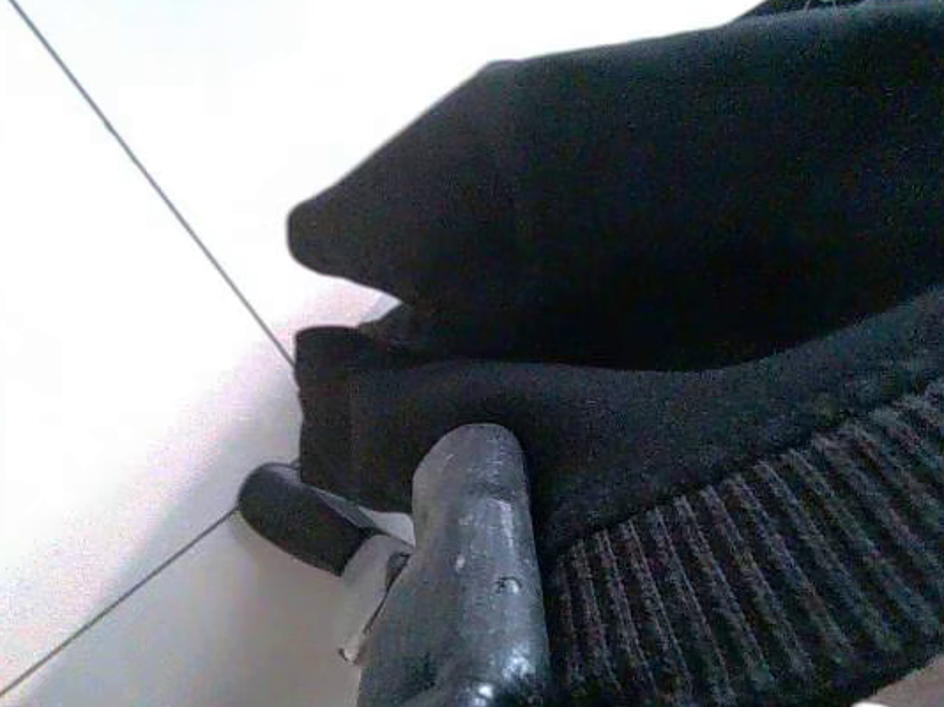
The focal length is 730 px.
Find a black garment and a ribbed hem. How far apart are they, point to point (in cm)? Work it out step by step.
Black garment: at (730, 538), depth ~ 6.5 cm
Ribbed hem: at (785, 587), depth ~ 6.1 cm
Offset across the image ~ 0.5 cm
Depth offset = 6.5 - 6.1 = 0.4 cm
Total distance = sqrt(offset across the image**2 + depth offset**2) = sqrt(0.5**2 + 0.4**2) = 0.6 cm
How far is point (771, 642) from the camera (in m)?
0.059
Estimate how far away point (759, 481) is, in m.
0.067
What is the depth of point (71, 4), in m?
0.556
